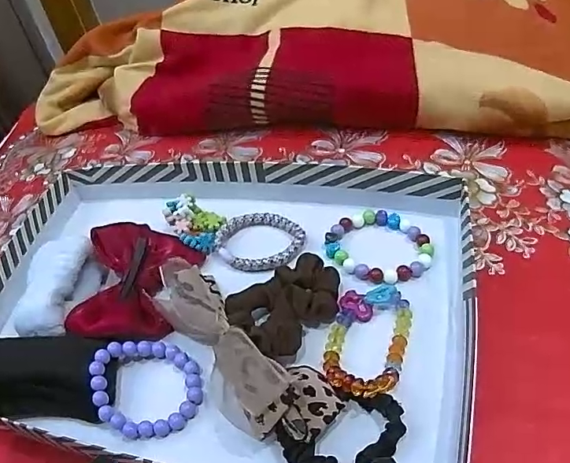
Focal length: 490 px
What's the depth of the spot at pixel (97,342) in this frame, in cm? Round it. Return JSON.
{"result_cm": 28}
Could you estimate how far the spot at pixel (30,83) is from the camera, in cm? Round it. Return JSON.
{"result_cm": 74}
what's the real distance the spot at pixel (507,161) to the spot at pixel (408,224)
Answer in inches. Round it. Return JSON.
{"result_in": 5}
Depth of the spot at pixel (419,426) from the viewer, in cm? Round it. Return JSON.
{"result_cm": 24}
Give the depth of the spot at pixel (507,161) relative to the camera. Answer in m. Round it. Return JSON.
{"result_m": 0.39}
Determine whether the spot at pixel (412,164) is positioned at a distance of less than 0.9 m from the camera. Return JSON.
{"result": true}
